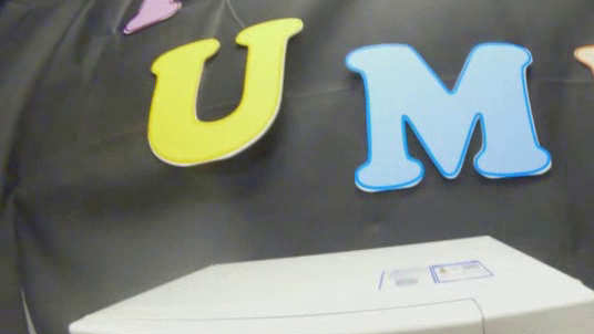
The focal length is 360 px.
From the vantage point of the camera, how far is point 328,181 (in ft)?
2.04

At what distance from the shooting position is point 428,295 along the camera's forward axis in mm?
205

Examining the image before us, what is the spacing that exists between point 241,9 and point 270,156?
1.477 feet

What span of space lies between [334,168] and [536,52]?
0.51m

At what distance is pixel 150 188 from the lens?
68.9 centimetres

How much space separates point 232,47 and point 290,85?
19.9cm

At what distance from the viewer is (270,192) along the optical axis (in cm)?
64.2

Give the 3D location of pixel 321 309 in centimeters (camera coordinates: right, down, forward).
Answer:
(1.2, 10.5, 21.7)

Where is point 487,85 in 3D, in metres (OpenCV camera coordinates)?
(0.343, -0.194, 0.598)

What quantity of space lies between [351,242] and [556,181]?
0.40 metres

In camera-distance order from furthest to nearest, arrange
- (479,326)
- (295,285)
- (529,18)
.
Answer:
(529,18)
(295,285)
(479,326)

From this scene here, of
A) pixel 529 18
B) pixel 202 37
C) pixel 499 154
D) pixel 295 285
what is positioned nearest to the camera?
pixel 295 285

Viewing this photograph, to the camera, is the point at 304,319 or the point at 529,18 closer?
the point at 304,319

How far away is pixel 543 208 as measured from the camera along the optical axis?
50.7cm

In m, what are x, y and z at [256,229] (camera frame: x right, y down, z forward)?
(-0.076, 0.122, 0.634)

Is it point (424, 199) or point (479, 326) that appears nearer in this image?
point (479, 326)

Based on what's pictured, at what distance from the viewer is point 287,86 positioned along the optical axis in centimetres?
68.6

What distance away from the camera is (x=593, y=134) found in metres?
0.51

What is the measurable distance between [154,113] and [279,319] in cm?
66.1

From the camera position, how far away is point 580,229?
473 millimetres

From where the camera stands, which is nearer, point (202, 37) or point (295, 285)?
point (295, 285)

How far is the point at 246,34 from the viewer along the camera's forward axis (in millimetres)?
746

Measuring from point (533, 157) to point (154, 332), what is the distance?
640 mm
